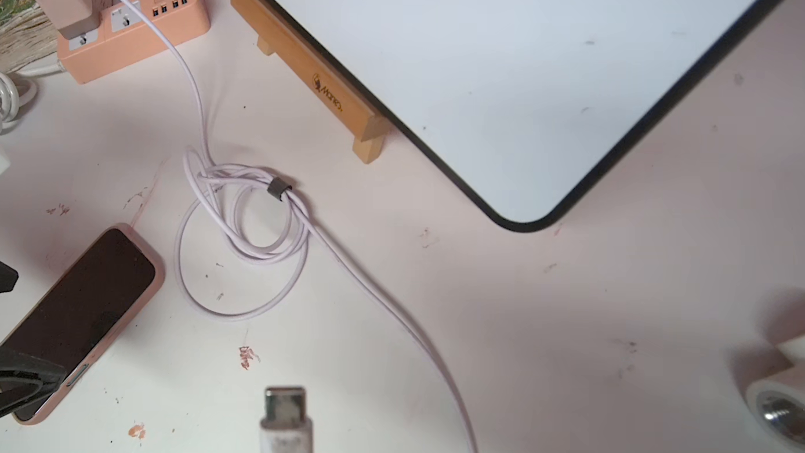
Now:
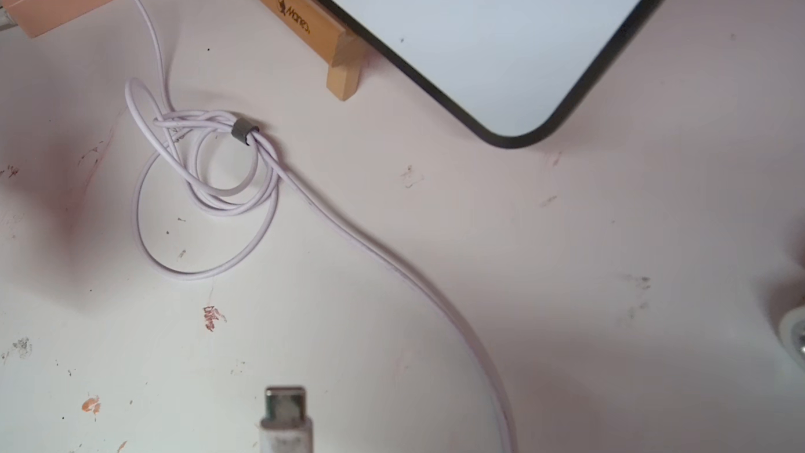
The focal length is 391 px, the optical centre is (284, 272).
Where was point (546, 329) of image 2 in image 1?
[545, 383]
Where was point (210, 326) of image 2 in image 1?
[245, 364]
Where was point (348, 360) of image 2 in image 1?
[369, 402]
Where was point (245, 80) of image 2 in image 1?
[277, 138]
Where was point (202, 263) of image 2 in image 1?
[238, 306]
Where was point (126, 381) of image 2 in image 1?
[168, 411]
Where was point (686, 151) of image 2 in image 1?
[671, 230]
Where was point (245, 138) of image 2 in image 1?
[280, 195]
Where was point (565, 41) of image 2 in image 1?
[563, 156]
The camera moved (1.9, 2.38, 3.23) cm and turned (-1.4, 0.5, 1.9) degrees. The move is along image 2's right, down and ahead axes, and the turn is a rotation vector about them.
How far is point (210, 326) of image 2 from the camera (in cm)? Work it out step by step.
Match in image 1: (245, 364)
Lens distortion: small
Corrected for the turn = (245, 364) rotated by (1.4, -0.5, -1.9) degrees = (245, 355)
Shift in x = 245 − 210 = 35 px
Pixels from centre = 245 − 284 = -39 px
Depth = (focal length × move right − pixels from centre × move ahead) ÷ shift = (391 × 1.9 − (-39) × 3.23) ÷ 35 = (742.9 − (-125.97)) ÷ 35 = 868.87 ÷ 35 = 24.8 cm
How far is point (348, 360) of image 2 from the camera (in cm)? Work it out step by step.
Match in image 1: (369, 402)
Lens distortion: small, but non-square pixels can throw off triangulation
Estimated depth ≈ 22.4 cm
